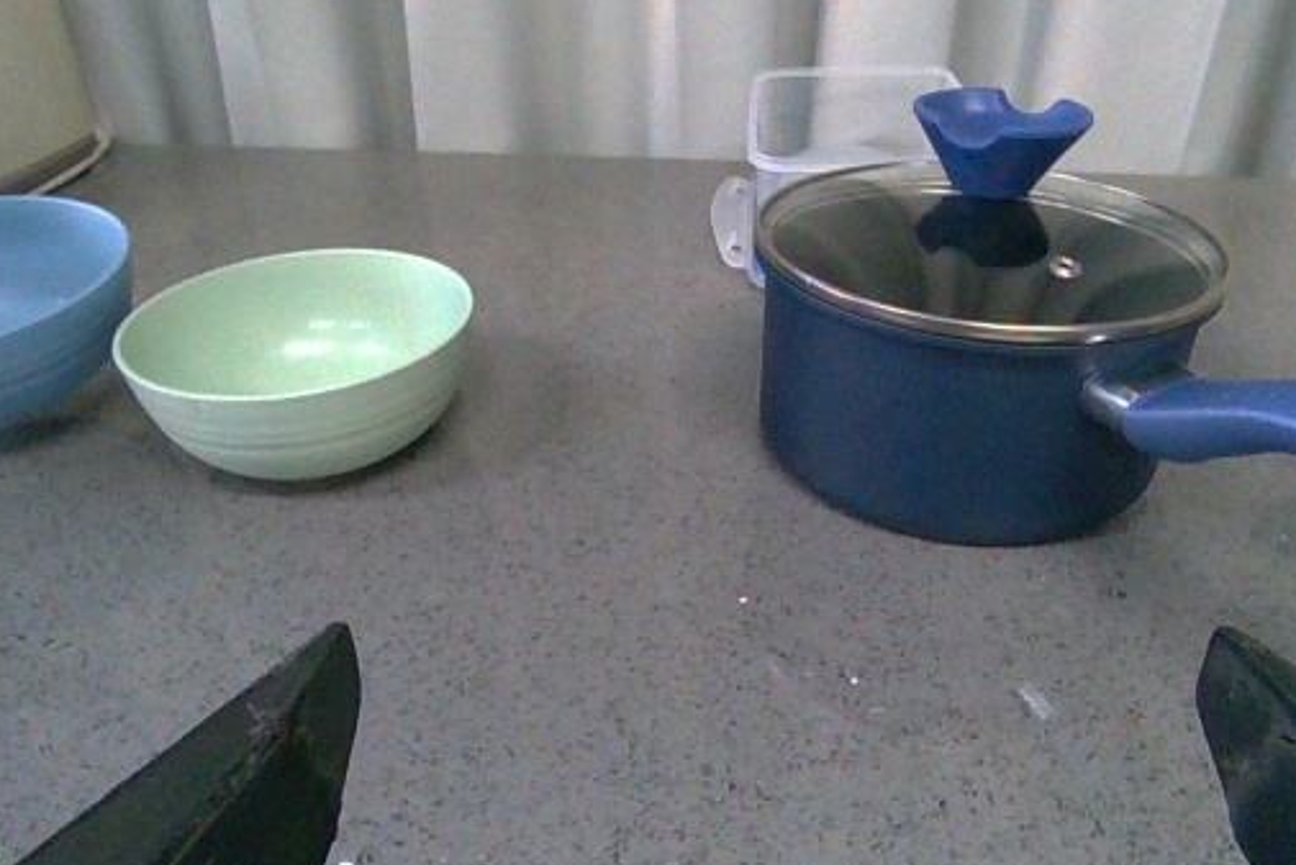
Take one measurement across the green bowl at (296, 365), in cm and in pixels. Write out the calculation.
Physical span: about 12.4 cm
Edges: (119, 364), (463, 364)
Span in pixels = 463 - 119 = 344 px
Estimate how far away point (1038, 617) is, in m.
0.332
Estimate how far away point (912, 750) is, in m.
0.285
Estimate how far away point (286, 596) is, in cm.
34.1
